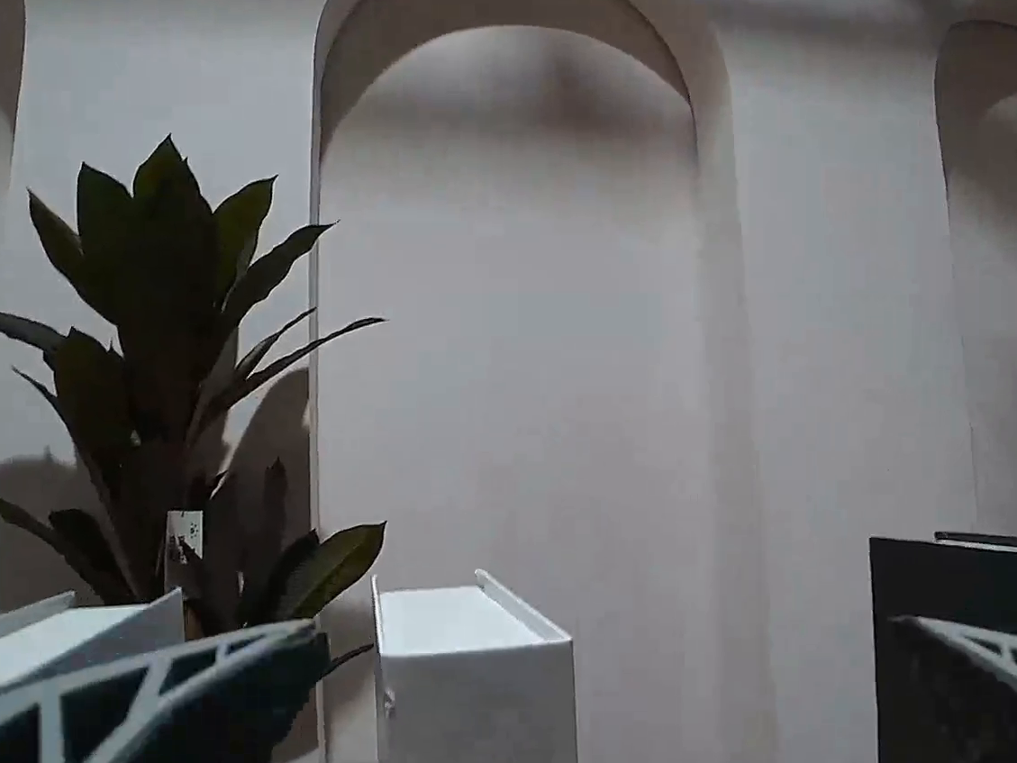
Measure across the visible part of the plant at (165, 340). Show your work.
True size ≈ 61.1 cm
Edge pixels: (150, 157), (187, 604)
Size in pixels = √((187 - 150)² + (604 - 157)²) = 449 px
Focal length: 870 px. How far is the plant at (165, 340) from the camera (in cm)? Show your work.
Distance = focal length × true size / size in pixels = 870 × 61.1 / 449 = 118.4 cm
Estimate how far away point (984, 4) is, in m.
2.024
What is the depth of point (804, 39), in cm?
180.1
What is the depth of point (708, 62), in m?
1.795
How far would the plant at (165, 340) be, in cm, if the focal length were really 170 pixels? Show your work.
Distance = focal length × true size / size in pixels = 170 × 61.1 / 449 = 23.1 cm
